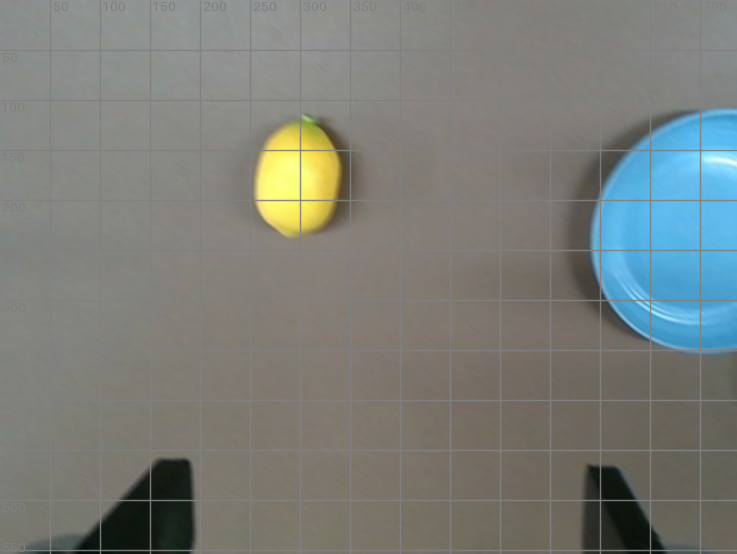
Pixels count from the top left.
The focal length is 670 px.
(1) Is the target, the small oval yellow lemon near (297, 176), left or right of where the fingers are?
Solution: Left
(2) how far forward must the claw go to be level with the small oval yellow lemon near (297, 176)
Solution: Approx. 331 mm
